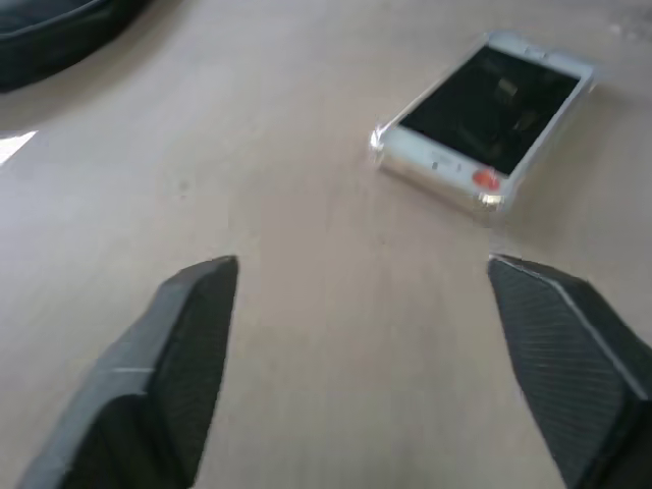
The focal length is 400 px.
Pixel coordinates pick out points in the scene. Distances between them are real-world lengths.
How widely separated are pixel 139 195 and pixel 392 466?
12.6 cm

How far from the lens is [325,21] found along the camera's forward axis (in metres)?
0.233

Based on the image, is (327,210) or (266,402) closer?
(266,402)

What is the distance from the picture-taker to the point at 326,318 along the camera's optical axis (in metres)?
0.122

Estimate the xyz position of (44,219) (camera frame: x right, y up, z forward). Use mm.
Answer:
(-101, 9, 143)

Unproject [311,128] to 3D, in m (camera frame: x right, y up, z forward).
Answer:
(-0.007, 0.051, 0.175)

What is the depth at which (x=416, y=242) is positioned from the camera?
141 mm

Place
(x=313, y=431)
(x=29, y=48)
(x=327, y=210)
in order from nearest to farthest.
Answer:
(x=313, y=431) < (x=327, y=210) < (x=29, y=48)

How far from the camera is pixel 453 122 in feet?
0.572

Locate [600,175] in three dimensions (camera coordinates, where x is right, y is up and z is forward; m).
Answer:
(0.111, 0.028, 0.161)

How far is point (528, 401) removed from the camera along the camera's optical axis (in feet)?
0.275

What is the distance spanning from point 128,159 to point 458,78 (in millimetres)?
154

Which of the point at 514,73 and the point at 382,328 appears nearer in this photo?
the point at 382,328

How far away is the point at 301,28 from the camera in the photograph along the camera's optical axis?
22.8 centimetres

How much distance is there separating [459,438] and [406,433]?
13mm

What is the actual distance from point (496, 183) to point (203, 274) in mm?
122

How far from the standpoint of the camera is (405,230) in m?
0.144

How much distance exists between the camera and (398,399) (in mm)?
107

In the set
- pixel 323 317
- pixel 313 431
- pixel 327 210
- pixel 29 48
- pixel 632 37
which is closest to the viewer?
pixel 313 431

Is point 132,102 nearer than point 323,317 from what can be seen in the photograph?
No

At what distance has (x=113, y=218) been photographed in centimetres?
14.4

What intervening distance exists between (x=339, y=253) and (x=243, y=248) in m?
0.032

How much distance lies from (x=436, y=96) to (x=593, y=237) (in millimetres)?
91
